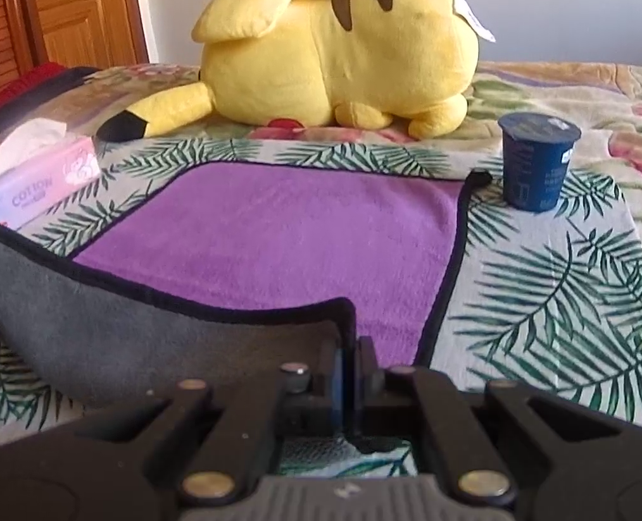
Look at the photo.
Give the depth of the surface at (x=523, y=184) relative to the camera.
About 0.337m.
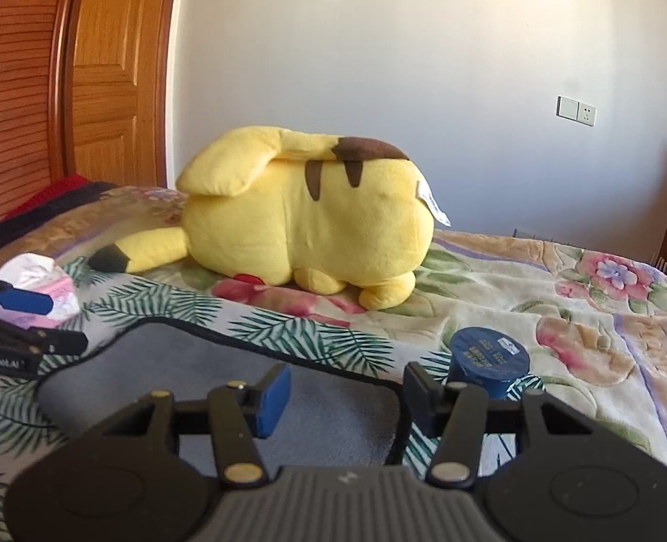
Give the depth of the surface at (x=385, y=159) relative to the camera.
About 0.454m.
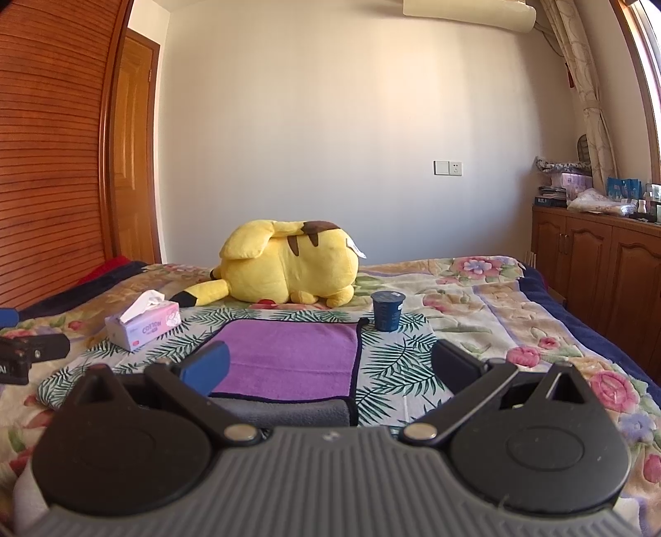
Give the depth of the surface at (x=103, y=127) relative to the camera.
About 0.788m.
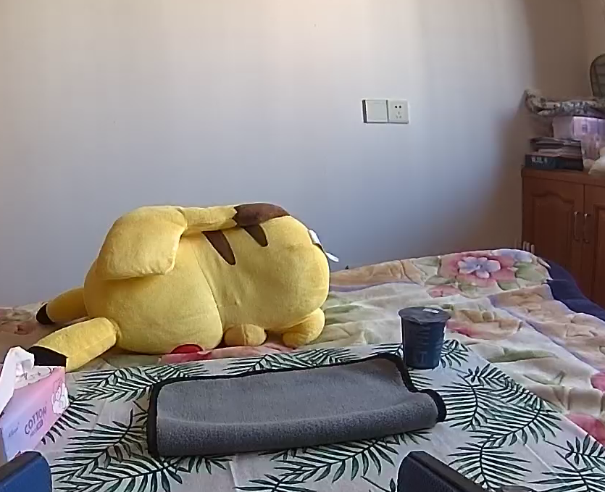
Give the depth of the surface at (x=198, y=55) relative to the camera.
About 1.704m.
